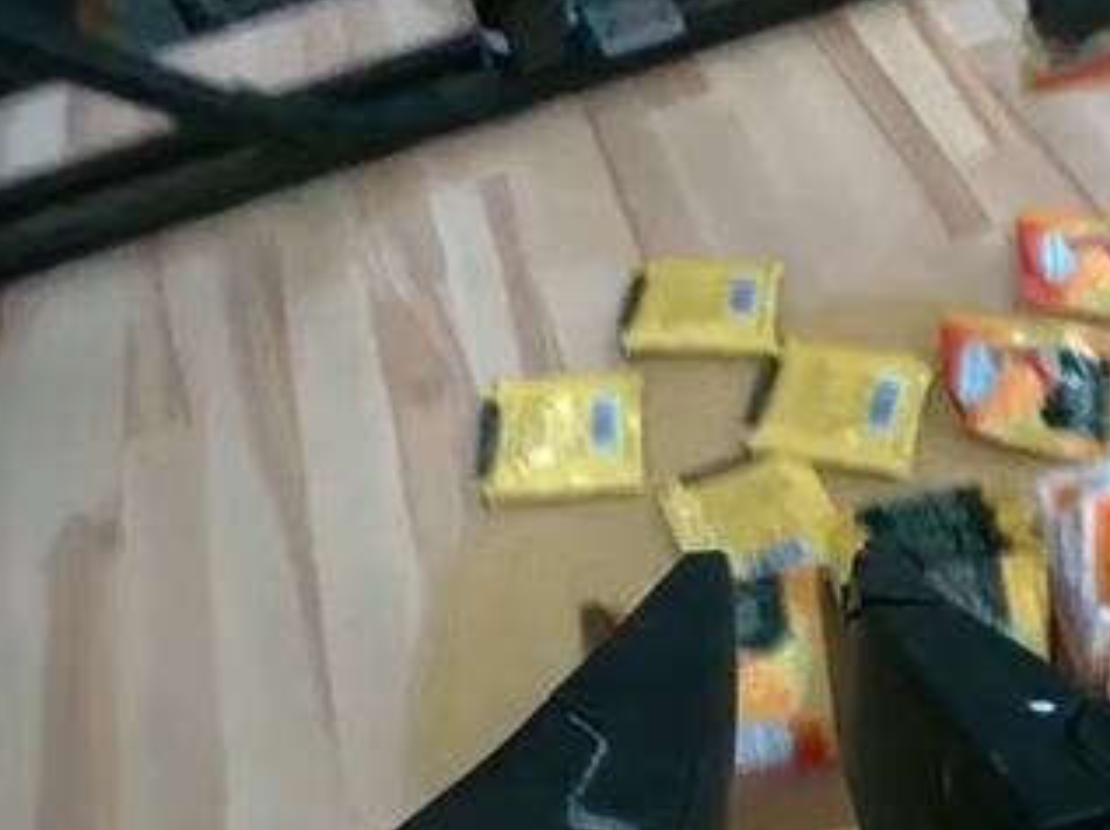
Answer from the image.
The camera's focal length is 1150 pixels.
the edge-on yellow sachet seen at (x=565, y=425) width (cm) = 7.4
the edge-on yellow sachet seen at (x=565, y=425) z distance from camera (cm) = 51.6
